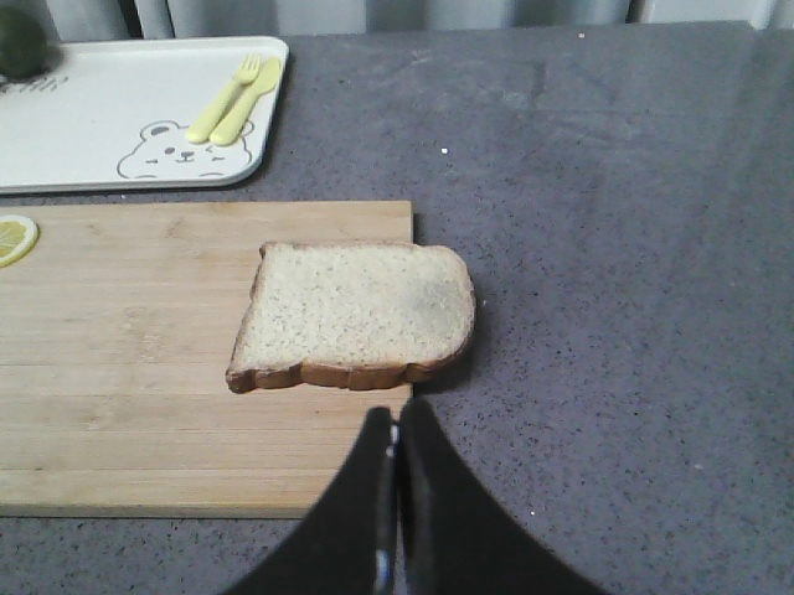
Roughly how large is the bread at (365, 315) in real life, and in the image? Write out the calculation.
Actual size ≈ 13.6 cm
Opposite edges: (243, 318), (473, 314)
Size in the image = √((473 − 243)² + (318 − 314)²) = 230 px
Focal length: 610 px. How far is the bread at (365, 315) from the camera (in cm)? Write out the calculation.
Depth = focal length × actual size / size in the image = 610 × 13.6 / 230 = 36.1 cm
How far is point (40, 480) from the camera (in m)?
0.314
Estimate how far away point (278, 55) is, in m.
0.661
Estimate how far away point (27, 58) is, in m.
0.627
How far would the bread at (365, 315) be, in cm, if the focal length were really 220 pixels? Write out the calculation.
Depth = focal length × actual size / size in the image = 220 × 13.6 / 230 = 13.0 cm
